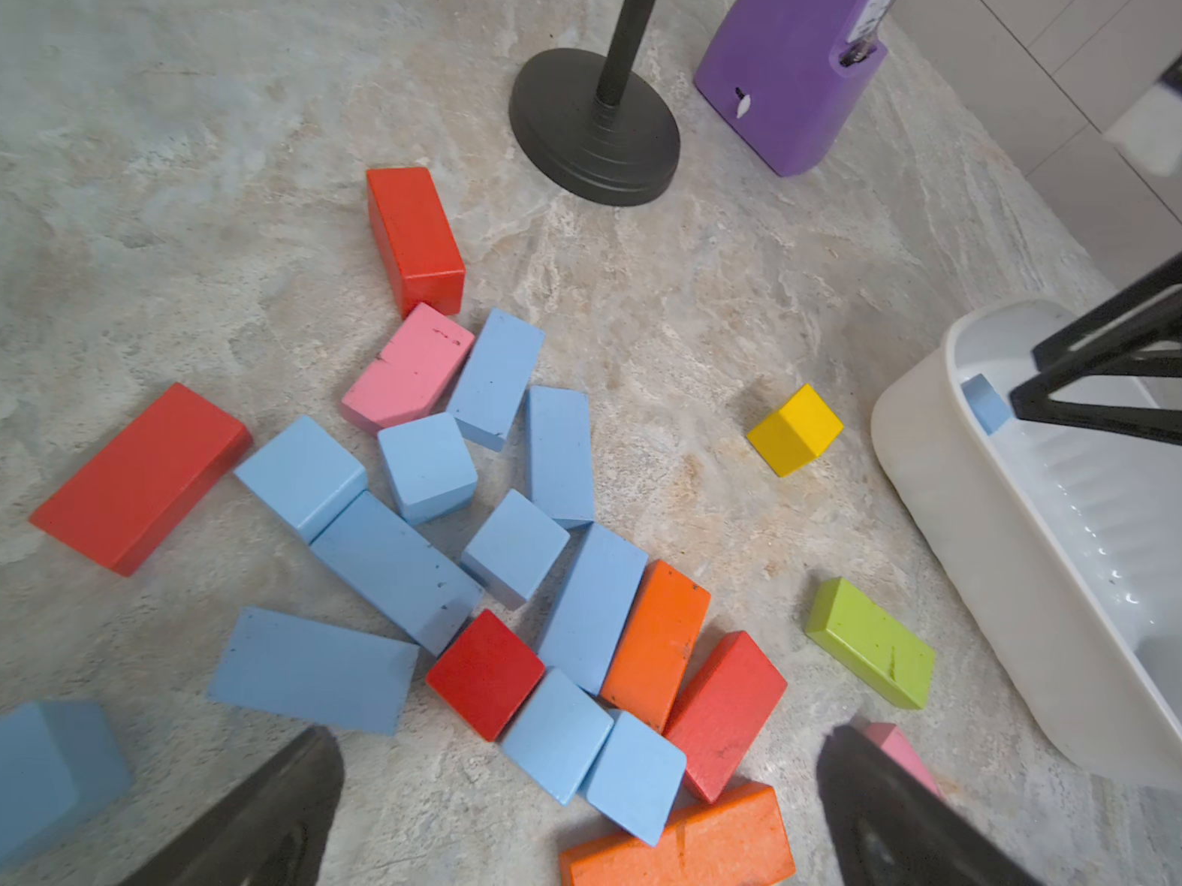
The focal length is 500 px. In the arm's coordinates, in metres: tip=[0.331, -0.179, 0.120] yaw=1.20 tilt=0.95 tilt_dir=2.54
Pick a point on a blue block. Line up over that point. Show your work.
Blue block: pixel (300, 668)
Where the gripper would land: (510, 731)
Error right in the image: about -0.067 m
Error up in the image: about 0.018 m
Image right, in the arm's axes = (cos(yaw), sin(yaw)) = (cos(1.20), sin(1.20)) = (0.362, 0.932)
Image up, in the arm's axes = (-sin(yaw), cos(yaw)) = (-0.932, 0.362)
Move = error right * image right + error up * image up = -0.067 * (0.362, 0.932) + 0.018 * (-0.932, 0.362) = (-0.041, -0.056) m
Target = tip + move = (0.331, -0.179) + (-0.041, -0.056) = (0.290, -0.235) m
Length of the move = sqrt((-0.041)^2 + (-0.056)^2) = 0.069 m
Lined up to begin with (within 0.02 m)? 0.069 >= 0.02, so no
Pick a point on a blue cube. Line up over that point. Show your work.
Blue cube: pixel (515, 546)
Where the gripper would land: (510, 731)
Error right in the image: about -0.002 m
Error up in the image: about 0.056 m
Image right, in the arm's axes = (cos(yaw), sin(yaw)) = (cos(1.20), sin(1.20)) = (0.362, 0.932)
Image up, in the arm's axes = (-sin(yaw), cos(yaw)) = (-0.932, 0.362)
Move = error right * image right + error up * image up = -0.002 * (0.362, 0.932) + 0.056 * (-0.932, 0.362) = (-0.053, 0.018) m
Target = tip + move = (0.331, -0.179) + (-0.053, 0.018) = (0.278, -0.161) m
Length of the move = sqrt((-0.053)^2 + 0.018^2) = 0.056 m
Lined up to begin with (within 0.02 m)? 0.056 >= 0.02, so no
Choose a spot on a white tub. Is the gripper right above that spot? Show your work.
White tub: pixel (1141, 615)
Where the gripper would land: (510, 731)
Error right in the image: about 0.395 m
Error up in the image: about 0.055 m
Image right, in the arm's axes = (cos(yaw), sin(yaw)) = (cos(1.20), sin(1.20)) = (0.362, 0.932)
Image up, in the arm's axes = (-sin(yaw), cos(yaw)) = (-0.932, 0.362)
Move = error right * image right + error up * image up = 0.395 * (0.362, 0.932) + 0.055 * (-0.932, 0.362) = (0.092, 0.388) m
Target = tip + move = (0.331, -0.179) + (0.092, 0.388) = (0.423, 0.209) m
Length of the move = sqrt(0.092^2 + 0.388^2) = 0.399 m
Lined up (within 0.02 m)? 0.399 >= 0.02, so no
